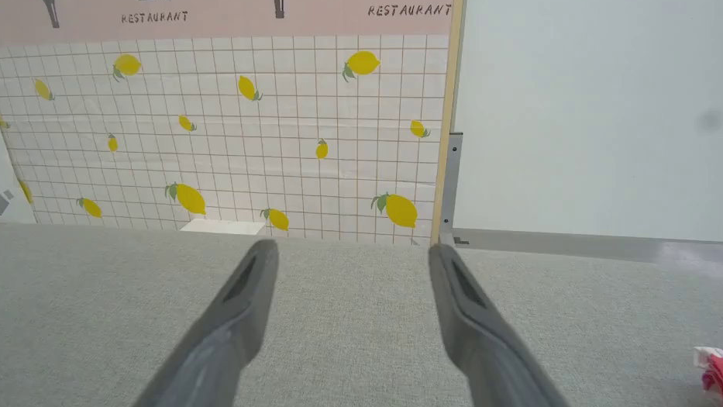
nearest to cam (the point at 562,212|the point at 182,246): The point at 182,246.
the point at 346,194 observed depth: 98.4 cm.
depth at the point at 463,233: 118.3 cm.
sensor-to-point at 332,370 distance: 28.2 cm.
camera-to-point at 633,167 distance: 105.6 cm.
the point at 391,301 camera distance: 36.2 cm.
